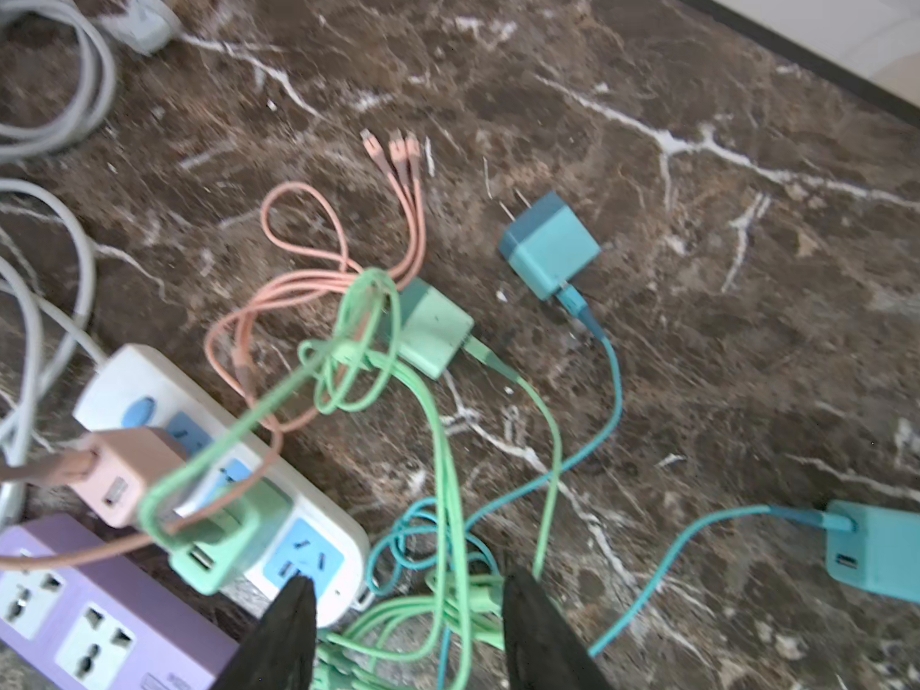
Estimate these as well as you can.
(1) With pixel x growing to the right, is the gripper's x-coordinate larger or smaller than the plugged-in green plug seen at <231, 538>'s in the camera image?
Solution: Larger.
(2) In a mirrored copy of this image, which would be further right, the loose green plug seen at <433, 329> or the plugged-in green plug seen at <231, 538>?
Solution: The plugged-in green plug.
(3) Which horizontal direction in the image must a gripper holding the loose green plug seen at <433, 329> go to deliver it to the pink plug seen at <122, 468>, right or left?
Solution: Left.
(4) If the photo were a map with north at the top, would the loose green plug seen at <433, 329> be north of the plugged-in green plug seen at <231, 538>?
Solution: Yes.
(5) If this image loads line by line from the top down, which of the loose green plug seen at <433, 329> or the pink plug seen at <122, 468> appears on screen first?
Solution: The loose green plug.
